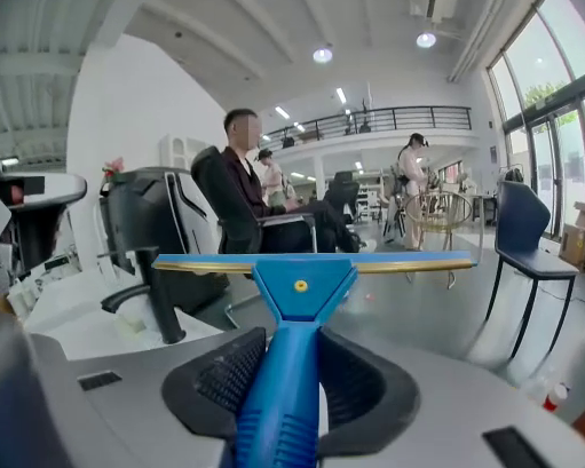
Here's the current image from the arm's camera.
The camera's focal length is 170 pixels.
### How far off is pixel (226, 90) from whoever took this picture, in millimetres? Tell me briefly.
Pixel (226, 90) appears at a camera distance of 5648 mm.

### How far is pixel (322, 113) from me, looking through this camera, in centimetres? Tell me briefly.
The camera is separated from pixel (322, 113) by 603.0 cm.

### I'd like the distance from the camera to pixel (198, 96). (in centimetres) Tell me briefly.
The camera is separated from pixel (198, 96) by 250.2 cm.

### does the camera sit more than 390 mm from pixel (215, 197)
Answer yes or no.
yes

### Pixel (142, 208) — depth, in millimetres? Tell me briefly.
Pixel (142, 208) is at a depth of 899 mm.

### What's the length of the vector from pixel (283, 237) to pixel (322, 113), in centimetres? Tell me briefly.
The distance from pixel (283, 237) to pixel (322, 113) is 708.6 cm.

